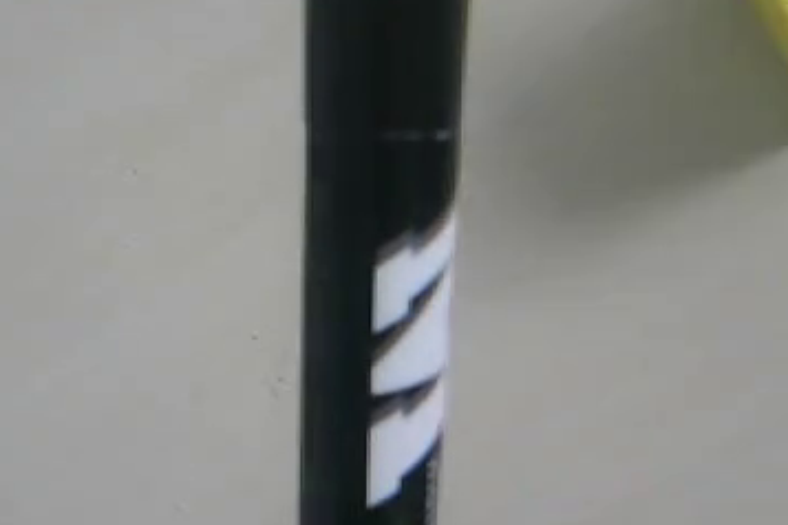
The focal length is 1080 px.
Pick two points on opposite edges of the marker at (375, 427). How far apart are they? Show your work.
True size: about 1.4 cm
Edges: (301, 426), (442, 428)
Apparent size = sqrt((442 - 301)^2 + (428 - 426)^2) = 141 px
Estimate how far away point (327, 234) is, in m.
0.099
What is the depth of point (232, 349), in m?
0.349
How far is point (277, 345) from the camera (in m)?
0.344
